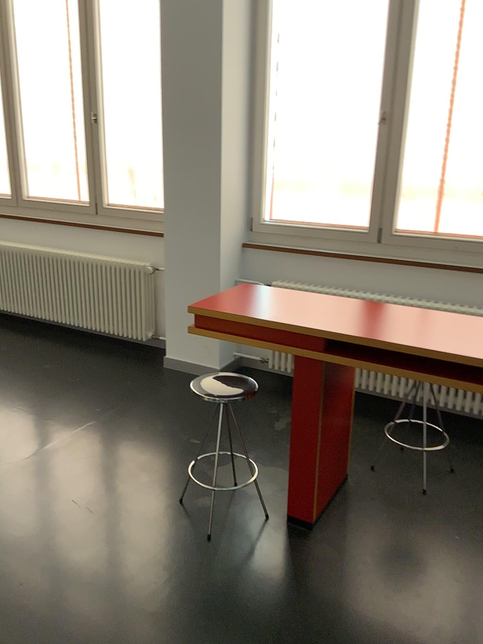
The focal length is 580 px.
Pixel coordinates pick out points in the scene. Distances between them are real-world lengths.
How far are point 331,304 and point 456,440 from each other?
4.56 feet

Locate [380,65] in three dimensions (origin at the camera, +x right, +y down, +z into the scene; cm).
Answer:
(78, -144, 327)

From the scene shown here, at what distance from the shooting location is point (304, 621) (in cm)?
197

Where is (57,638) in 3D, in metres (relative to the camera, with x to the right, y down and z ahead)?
(-0.60, 1.02, 1.87)

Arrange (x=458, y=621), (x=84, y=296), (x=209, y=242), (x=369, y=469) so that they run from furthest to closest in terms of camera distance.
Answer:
(x=84, y=296) > (x=209, y=242) > (x=369, y=469) > (x=458, y=621)

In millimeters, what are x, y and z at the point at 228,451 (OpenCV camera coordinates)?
(-69, 683, 3064)

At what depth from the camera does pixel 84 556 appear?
2243 millimetres

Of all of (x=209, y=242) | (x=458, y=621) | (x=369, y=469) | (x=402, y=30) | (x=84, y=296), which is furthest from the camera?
(x=84, y=296)

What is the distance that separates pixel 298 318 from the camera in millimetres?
2327

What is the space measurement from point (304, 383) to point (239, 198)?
1.79m

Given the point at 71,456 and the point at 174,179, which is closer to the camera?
the point at 71,456

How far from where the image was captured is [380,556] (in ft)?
7.49

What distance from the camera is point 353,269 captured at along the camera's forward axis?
11.9 feet

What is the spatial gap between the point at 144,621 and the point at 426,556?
1.12 meters

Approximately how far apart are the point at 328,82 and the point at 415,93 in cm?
54

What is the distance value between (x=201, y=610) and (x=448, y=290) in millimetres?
2217

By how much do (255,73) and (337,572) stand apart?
2940 millimetres

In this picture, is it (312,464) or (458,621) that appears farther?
(312,464)

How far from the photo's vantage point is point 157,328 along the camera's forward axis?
429cm

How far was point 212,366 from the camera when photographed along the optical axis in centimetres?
395

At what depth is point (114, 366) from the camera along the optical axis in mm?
4155

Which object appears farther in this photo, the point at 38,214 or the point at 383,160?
the point at 38,214

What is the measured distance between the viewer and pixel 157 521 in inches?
97.6
